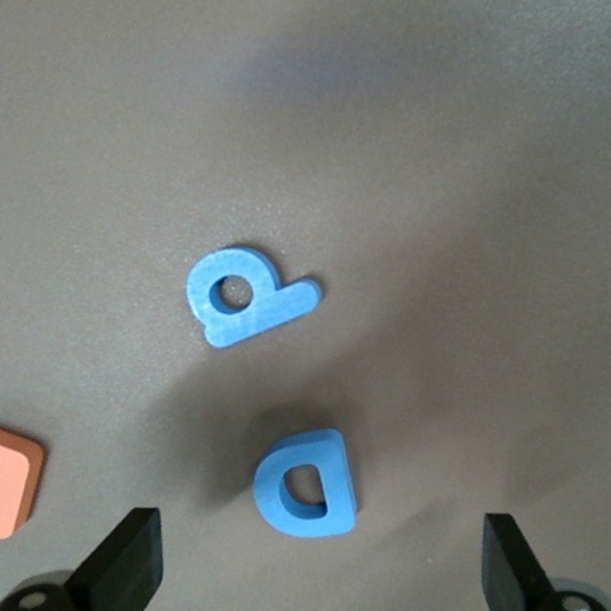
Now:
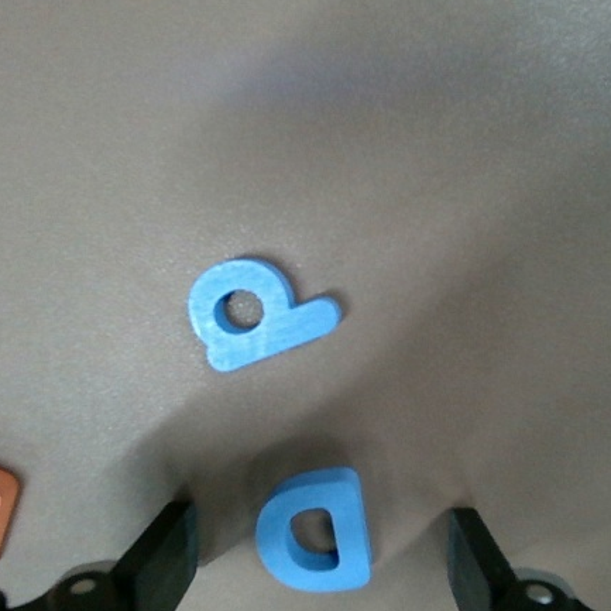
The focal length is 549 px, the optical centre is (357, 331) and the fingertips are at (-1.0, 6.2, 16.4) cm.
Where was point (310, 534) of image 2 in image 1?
[301, 487]
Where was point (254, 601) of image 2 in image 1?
[255, 547]
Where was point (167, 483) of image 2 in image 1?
[174, 447]
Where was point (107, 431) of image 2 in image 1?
[120, 402]
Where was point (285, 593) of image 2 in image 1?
[282, 539]
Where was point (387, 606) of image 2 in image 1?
[371, 549]
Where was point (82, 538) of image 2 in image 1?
[102, 497]
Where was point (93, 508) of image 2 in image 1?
[110, 470]
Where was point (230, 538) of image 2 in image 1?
[232, 491]
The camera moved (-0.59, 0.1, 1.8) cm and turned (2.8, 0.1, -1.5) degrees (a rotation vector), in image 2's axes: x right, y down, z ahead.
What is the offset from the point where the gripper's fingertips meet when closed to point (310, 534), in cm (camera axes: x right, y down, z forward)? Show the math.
Match in image 1: (301, 487)
Lens distortion: small
Without the rotation = (301, 487) rotated by (-2.8, -0.1, 1.5) degrees = (295, 515)
Parallax in y = 515 - 534 = -19 px
Pixels from centre = 515 - 331 = 184 px
Depth = (focal length * move down - pixels from centre * move ahead) / parallax = (549 * 0.1 - 184 * 1.8) / (-19) = (54.9 - 331.2) / (-19) = -276.3 / (-19) = 14.5 cm
Right of the camera = (x - centre x) * depth / focal length = (310 - 357) * 14.5 / 549 = -1.2 cm
Down from the camera = (y - centre y) * depth / focal length = (534 - 331) * 14.5 / 549 = 5.4 cm
From the fingertips = (right, down, depth) - fingertips = (-1.2, 5.4, 14.5) - (-1.0, 6.2, 16.4) = (-0.2, -0.8, -1.9) cm
If I closed now, would that point be between the fingertips? maybe
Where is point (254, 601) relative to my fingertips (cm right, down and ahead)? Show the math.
Match in image 1: (255, 547)
Lens distortion: small
Without the rotation = (255, 547) rotated by (-2.8, -0.1, 1.5) degrees = (246, 576)
Parallax in y = 576 - 601 = -25 px
Pixels from centre = 576 - 331 = 245 px
Depth = (focal length * move down - pixels from centre * move ahead) / parallax = (549 * 0.1 - 245 * 1.8) / (-25) = (54.9 - 441) / (-25) = -386.1 / (-25) = 15.4 cm
Right of the camera = (x - centre x) * depth / focal length = (254 - 357) * 15.4 / 549 = -2.9 cm
Down from the camera = (y - centre y) * depth / focal length = (601 - 331) * 15.4 / 549 = 7.6 cm
From the fingertips = (right, down, depth) - fingertips = (-2.9, 7.6, 15.4) - (-1.0, 6.2, 16.4) = (-1.9, 1.4, -1.0) cm
If I closed now, would that point be between the fingertips? maybe
